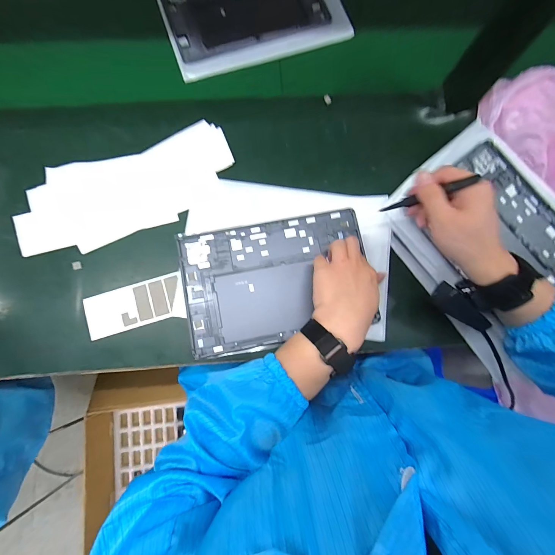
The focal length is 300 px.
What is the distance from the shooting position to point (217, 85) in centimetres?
48.1

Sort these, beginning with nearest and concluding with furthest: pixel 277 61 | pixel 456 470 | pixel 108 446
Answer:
pixel 456 470 → pixel 277 61 → pixel 108 446

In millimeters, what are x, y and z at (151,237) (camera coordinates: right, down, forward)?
(-181, -58, 426)

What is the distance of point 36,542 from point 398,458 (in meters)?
1.412

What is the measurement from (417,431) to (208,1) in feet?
2.244

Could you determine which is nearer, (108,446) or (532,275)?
(532,275)

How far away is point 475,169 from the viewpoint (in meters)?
0.428

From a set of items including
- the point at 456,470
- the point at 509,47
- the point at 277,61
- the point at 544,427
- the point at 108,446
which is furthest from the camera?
the point at 108,446

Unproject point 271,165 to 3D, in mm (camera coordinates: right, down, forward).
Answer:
(-9, -168, 444)

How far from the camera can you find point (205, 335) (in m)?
0.395

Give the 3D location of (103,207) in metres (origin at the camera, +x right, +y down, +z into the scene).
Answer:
(-0.249, -0.100, 0.422)

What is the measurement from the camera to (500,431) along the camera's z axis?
233 mm

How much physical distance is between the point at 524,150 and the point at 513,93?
0.097m

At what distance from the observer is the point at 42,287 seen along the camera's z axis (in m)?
0.406

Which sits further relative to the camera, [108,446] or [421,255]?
[108,446]

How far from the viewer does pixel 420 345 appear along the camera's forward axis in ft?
1.326

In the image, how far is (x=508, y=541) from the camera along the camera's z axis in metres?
0.161

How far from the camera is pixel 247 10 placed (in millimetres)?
499

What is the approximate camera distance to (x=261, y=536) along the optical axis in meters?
0.189

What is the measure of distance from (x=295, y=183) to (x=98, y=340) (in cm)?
35.2

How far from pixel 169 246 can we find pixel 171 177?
0.343 feet

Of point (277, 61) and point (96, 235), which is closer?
point (96, 235)

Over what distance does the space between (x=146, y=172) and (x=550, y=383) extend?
566mm
